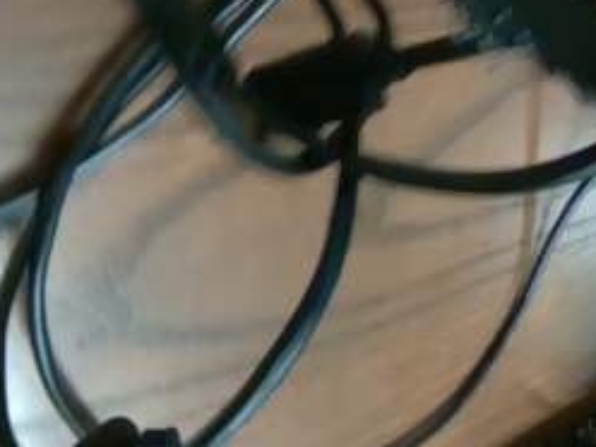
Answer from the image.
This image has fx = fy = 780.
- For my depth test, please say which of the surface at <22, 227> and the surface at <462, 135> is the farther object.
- the surface at <462, 135>
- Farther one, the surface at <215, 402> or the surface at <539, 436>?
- the surface at <539, 436>
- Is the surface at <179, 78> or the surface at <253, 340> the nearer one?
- the surface at <179, 78>
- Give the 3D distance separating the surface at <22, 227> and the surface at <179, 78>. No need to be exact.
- 6 centimeters
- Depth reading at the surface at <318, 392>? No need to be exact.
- 30 centimeters
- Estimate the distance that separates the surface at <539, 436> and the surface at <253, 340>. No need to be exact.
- 20 centimeters
